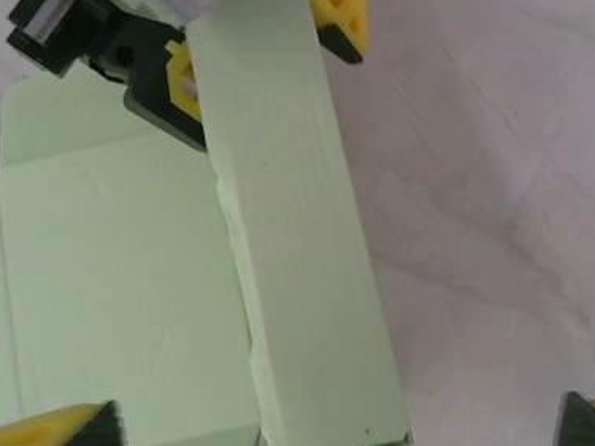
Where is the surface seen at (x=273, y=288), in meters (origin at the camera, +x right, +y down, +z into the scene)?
(-0.006, 0.017, 0.166)

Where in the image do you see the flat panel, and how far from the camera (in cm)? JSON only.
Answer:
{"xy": [102, 278], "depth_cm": 28.8}

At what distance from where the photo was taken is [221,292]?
0.281 metres

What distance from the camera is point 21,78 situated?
1.035ft

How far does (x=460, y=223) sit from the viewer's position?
0.913 feet

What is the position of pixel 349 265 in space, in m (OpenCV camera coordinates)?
(0.014, 0.011, 0.169)

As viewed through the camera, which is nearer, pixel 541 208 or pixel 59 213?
pixel 541 208

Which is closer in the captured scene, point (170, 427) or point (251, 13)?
point (251, 13)

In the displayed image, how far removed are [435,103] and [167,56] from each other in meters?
0.147

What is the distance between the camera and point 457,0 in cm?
30.4

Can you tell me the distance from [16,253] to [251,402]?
0.129 metres

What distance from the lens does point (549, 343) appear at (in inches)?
10.35

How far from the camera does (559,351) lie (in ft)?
0.859

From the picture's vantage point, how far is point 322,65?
0.602 ft

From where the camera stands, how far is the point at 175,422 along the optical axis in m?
0.270

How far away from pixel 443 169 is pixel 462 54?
0.060m

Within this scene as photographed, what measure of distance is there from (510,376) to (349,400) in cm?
12.9

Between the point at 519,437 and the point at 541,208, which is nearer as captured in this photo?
the point at 519,437
